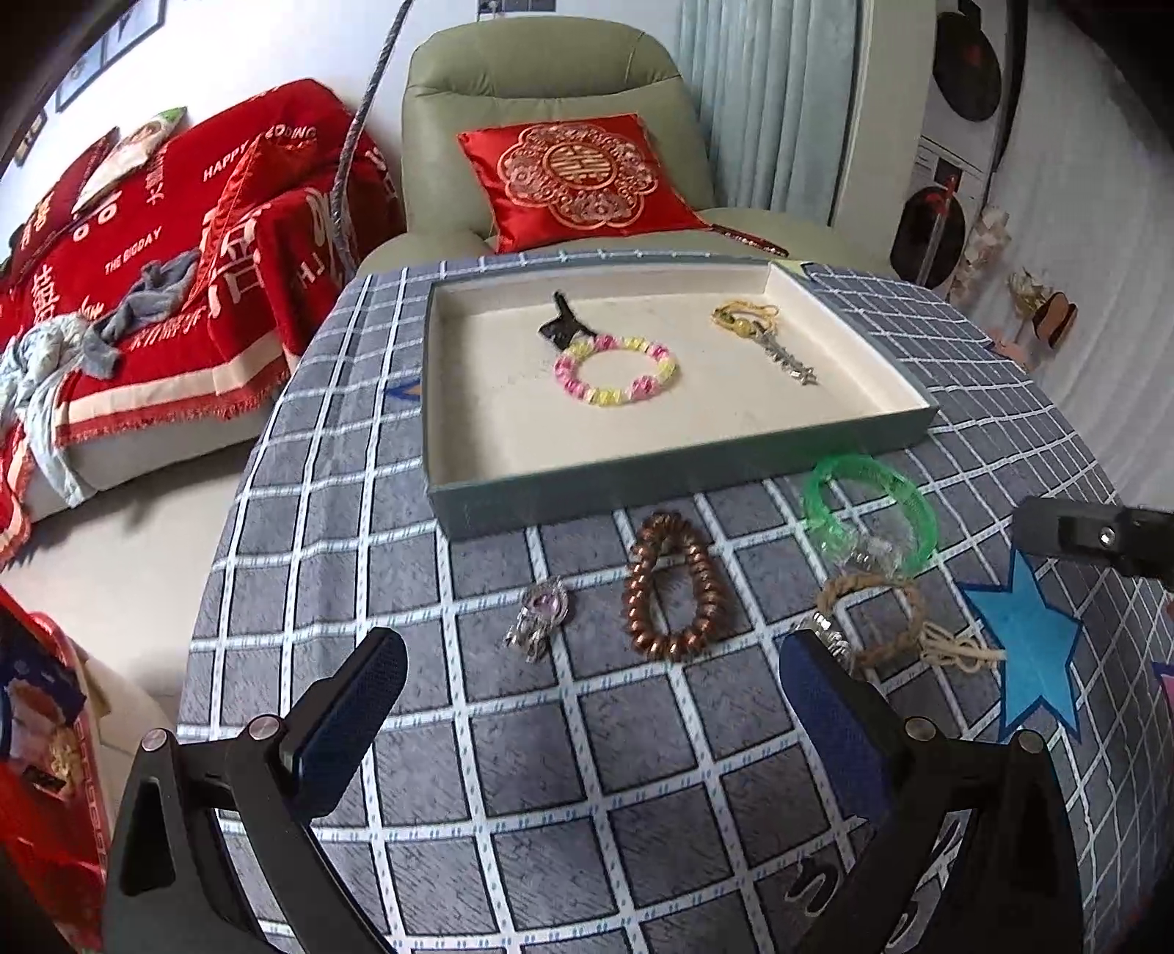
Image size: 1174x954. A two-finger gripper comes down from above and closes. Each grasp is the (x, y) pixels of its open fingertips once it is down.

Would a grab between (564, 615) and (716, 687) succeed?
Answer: No

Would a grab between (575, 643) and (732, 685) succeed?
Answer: No

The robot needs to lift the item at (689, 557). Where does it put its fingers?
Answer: [[598, 574], [744, 611]]

